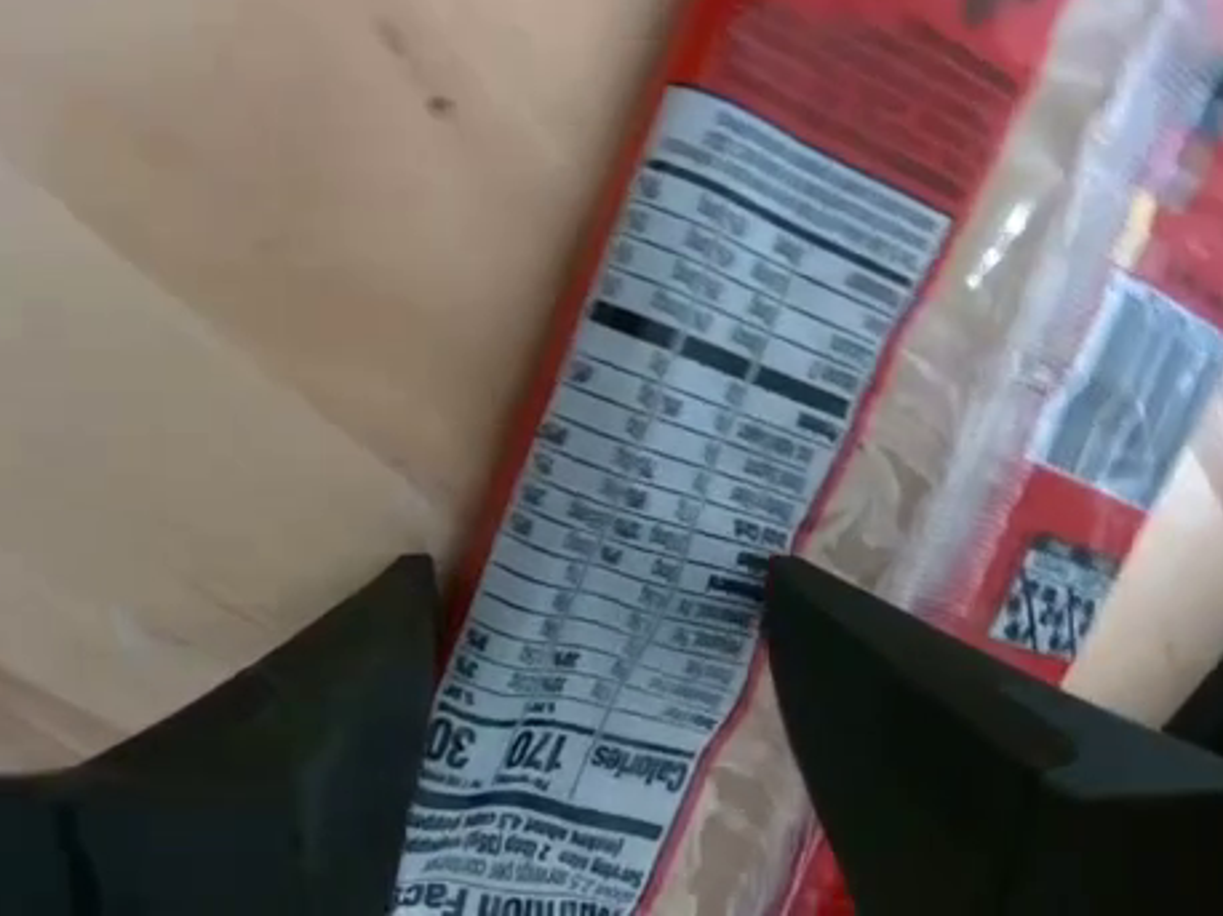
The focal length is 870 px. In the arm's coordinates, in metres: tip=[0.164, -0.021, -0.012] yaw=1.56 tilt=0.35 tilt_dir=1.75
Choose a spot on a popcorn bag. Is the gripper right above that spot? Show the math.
Popcorn bag: at (957, 180)
Spot straight below the gripper: (611, 585)
Error right in the picture ≈ 0.047 m
Error up in the picture ≈ 0.050 m
Picture right, in the arm's axes = (cos(yaw), sin(yaw)) = (cos(1.56), sin(1.56)) = (0.011, 1.000)
Picture up, in the arm's axes = (-sin(yaw), cos(yaw)) = (-1.000, 0.011)
Move = error right × picture right + error up × picture up = 0.047 × (0.011, 1.000) + 0.050 × (-1.000, 0.011) = (-0.049, 0.048) m
Target = tip + move = (0.164, -0.021) + (-0.049, 0.048) = (0.115, 0.027) m
Distance to move = √((-0.049)² + 0.048²) = 0.069 m
Lined up (within 0.02 m)? 0.069 ≥ 0.02, so no
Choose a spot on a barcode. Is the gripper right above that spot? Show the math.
Barcode: at (1125, 409)
Spot straight below the gripper: (611, 585)
Error right in the picture ≈ 0.086 m
Error up in the picture ≈ 0.016 m
Picture right, in the arm's axes = (cos(yaw), sin(yaw)) = (cos(1.56), sin(1.56)) = (0.011, 1.000)
Picture up, in the arm's axes = (-sin(yaw), cos(yaw)) = (-1.000, 0.011)
Move = error right × picture right + error up × picture up = 0.086 × (0.011, 1.000) + 0.016 × (-1.000, 0.011) = (-0.015, 0.086) m
Target = tip + move = (0.164, -0.021) + (-0.015, 0.086) = (0.149, 0.065) m
Distance to move = √((-0.015)² + 0.086²) = 0.087 m
Lined up (within 0.02 m)? 0.087 ≥ 0.02, so no
